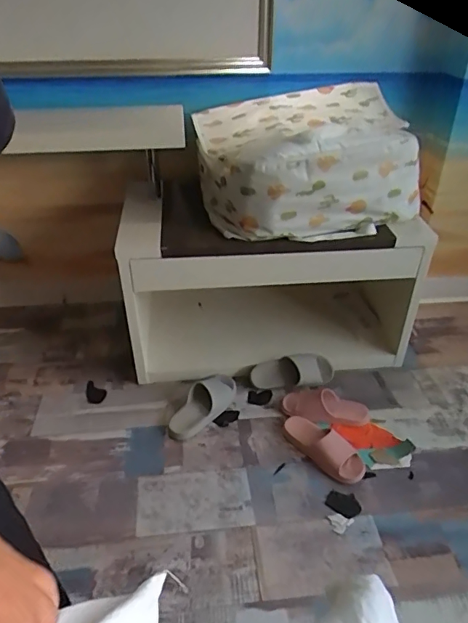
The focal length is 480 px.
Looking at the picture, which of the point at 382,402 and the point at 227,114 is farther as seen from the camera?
the point at 382,402

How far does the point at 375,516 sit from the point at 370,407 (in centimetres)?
35.1

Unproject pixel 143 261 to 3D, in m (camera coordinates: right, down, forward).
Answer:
(-0.227, -0.125, 1.197)

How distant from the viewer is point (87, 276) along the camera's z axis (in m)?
1.592

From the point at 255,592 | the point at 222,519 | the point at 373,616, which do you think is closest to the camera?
the point at 373,616

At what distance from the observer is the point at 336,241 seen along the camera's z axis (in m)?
1.288

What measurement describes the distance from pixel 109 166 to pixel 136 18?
0.500 meters

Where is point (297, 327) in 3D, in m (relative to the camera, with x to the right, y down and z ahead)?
(0.224, 0.058, 1.684)

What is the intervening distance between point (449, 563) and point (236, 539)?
45.5 cm

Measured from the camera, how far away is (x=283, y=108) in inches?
50.47

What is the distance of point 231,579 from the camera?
0.997 meters

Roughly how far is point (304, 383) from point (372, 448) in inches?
10.64

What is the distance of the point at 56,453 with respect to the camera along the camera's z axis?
1237 millimetres

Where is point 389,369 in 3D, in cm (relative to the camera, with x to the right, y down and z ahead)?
(48.5, 18.3, 149.4)

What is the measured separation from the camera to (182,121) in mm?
1238

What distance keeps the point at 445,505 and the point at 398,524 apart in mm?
138

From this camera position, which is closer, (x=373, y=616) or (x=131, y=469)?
(x=373, y=616)

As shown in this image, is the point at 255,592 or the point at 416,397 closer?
the point at 255,592

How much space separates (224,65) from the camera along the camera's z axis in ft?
4.461

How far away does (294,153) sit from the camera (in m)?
1.119

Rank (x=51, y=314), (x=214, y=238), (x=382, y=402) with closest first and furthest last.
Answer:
(x=214, y=238) < (x=382, y=402) < (x=51, y=314)

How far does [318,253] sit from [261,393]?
442mm

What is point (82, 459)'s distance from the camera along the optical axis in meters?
1.234
